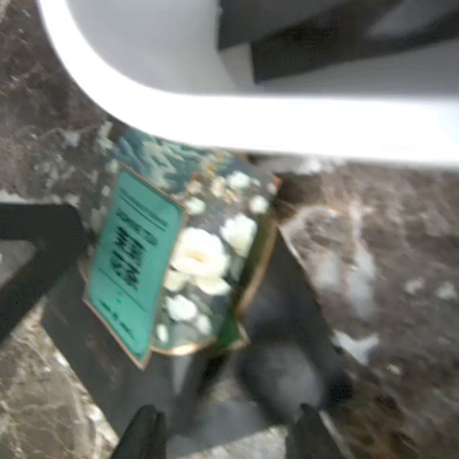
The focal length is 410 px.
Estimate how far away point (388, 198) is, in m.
0.102
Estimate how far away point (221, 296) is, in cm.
10.7
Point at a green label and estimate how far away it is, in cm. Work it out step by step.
Location: (147, 217)
Edge pixels: (114, 333), (152, 187)
Apparent size = sqrt((152 - 114)**2 + (333 - 187)**2) = 151 px
Real size ~ 4.5 cm
Distance = focal length * real size / apparent size = 410 * 4.5 / 151 = 12.2 cm
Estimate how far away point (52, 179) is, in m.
0.174
